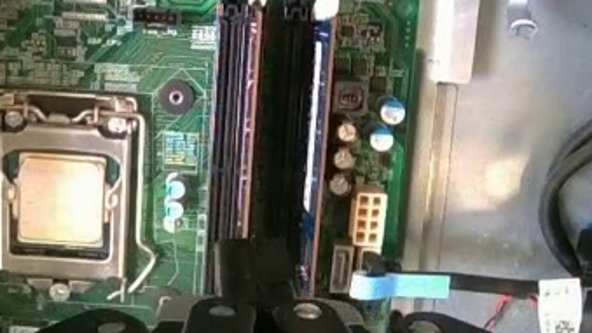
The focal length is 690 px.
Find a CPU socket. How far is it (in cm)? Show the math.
Location: (68, 147)
Endpoints: (68, 93), (68, 281)
Span in pixels = 281 - 93 = 188 px
Actual span ≈ 6.7 cm
Distance from the camera = focal length × actual span / span in pixels = 690 × 6.7 / 188 = 24.6 cm
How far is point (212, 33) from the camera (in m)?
0.234
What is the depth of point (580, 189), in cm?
25.2
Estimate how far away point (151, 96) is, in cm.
23.8
